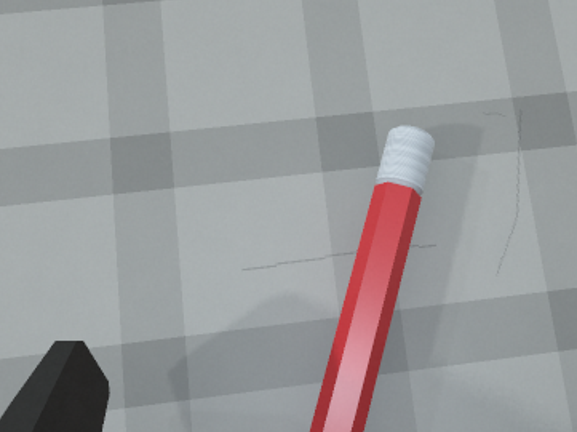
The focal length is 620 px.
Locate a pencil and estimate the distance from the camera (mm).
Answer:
[346, 394], 118 mm

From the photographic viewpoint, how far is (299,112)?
0.473ft

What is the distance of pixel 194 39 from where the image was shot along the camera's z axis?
0.495ft

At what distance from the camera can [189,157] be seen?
0.143 meters

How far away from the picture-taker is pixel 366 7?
5.91 inches

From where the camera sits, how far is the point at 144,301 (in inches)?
5.34

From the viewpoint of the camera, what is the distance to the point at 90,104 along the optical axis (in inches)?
5.85

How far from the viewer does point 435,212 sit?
13.6 centimetres
